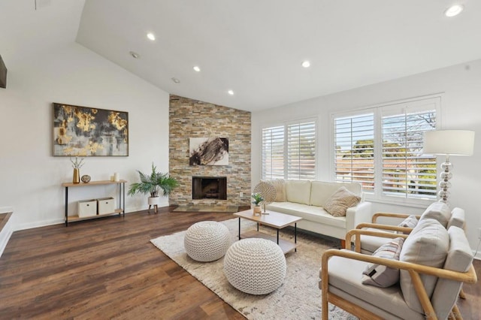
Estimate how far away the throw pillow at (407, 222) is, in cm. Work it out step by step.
Opposite edges: (399, 224), (416, 224)
Physical span ~ 17.9 cm
Apparent span = 416 - 399 = 17 px
Focal length ~ 210 px
Distance = focal length * physical span / apparent span = 210 * 17.9 / 17 = 221.1 cm
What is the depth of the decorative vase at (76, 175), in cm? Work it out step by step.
Opposite edges: (76, 168), (76, 183)
Physical span ~ 31.9 cm
Apparent span = 183 - 168 = 15 px
Distance = focal length * physical span / apparent span = 210 * 31.9 / 15 = 446.6 cm
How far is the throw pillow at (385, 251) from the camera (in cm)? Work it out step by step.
Opposite edges: (386, 242), (385, 288)
Physical span ~ 30.3 cm
Apparent span = sqrt((386 - 385)**2 + (288 - 242)**2) = 46 px
Distance = focal length * physical span / apparent span = 210 * 30.3 / 46 = 138.3 cm
